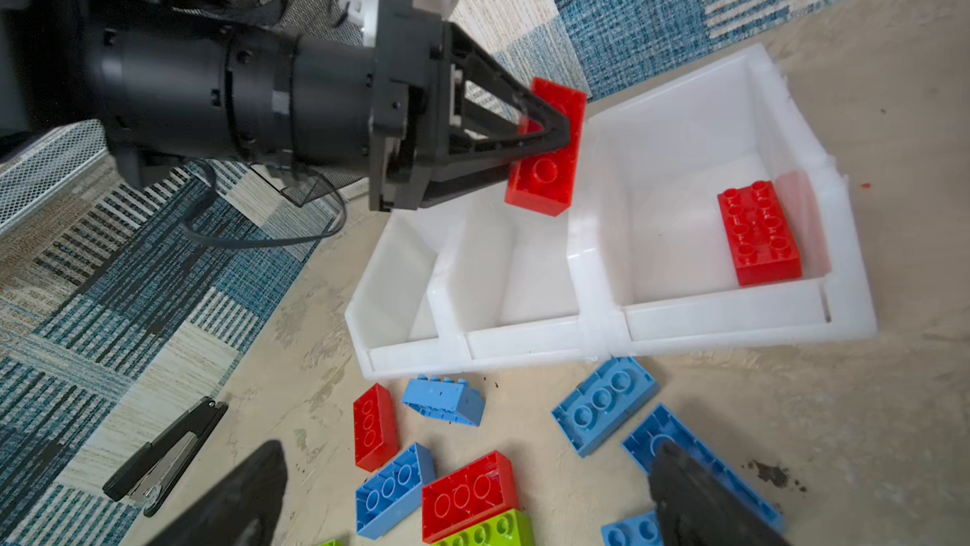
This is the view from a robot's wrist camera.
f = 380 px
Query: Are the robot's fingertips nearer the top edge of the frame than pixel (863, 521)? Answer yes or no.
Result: Yes.
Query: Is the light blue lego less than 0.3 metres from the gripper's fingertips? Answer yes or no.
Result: Yes.
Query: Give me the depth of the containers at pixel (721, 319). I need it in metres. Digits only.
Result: 0.200
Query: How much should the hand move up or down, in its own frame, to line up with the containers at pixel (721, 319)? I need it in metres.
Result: down by 0.032
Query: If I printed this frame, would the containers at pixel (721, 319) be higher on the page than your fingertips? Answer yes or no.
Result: Yes.
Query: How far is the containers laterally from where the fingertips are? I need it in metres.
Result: right by 0.136
